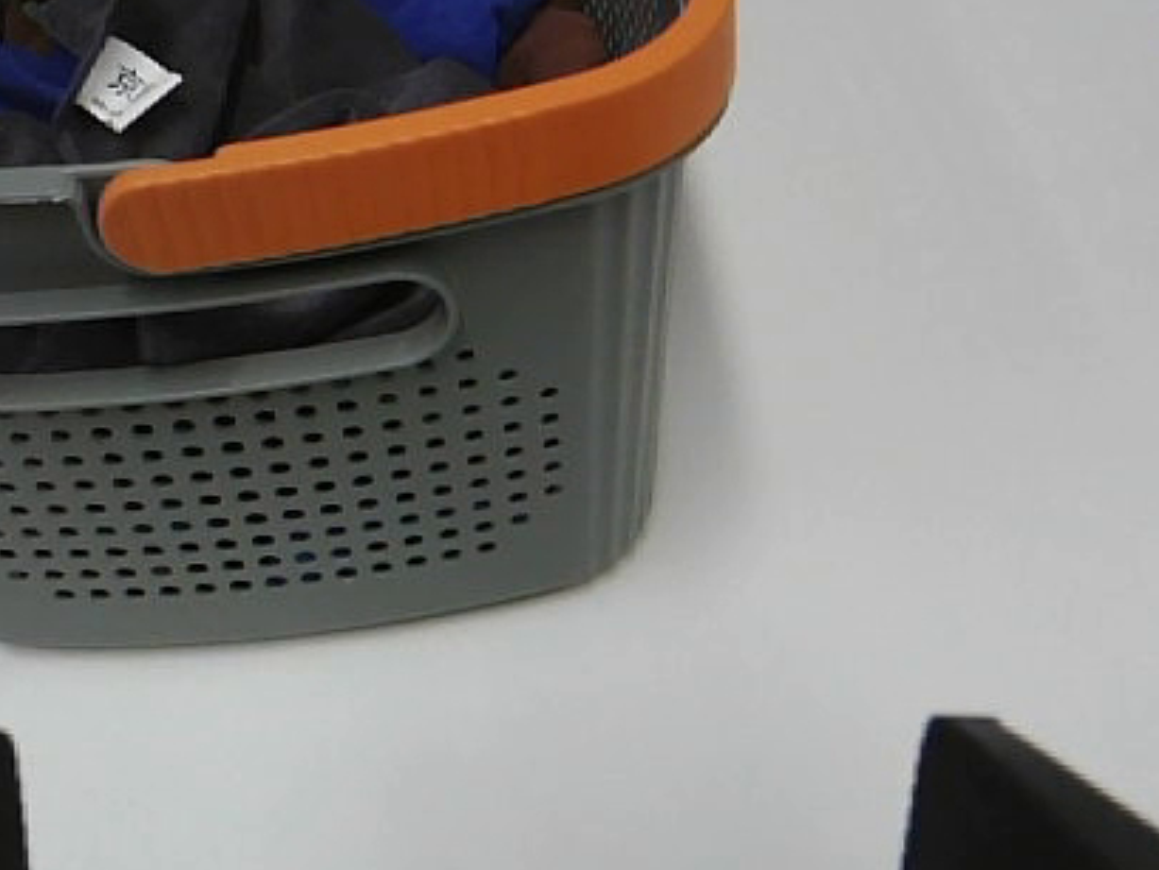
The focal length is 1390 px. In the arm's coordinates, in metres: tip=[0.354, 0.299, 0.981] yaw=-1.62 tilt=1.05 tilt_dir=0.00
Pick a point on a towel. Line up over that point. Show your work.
Towel: pixel (208, 9)
Going straight down, the gripper lands: below the image
Gap right in the image ≈ -0.093 m
Gap up in the image ≈ 0.359 m
Image right, in the arm's axes = (cos(yaw), sin(yaw)) = (cos(-1.62), sin(-1.62)) = (-0.049, -0.999)
Image up, in the arm's axes = (-sin(yaw), cos(yaw)) = (0.999, -0.049)
Move = gap right * image right + gap up * image up = -0.093 * (-0.049, -0.999) + 0.359 * (0.999, -0.049) = (0.363, 0.075) m
Target = tip + move = (0.354, 0.299) + (0.363, 0.075) = (0.717, 0.374) m
Distance to move = sqrt(0.363^2 + 0.075^2) = 0.371 m
Lined up before moving (within 0.02 m)? 0.371 >= 0.02, so no
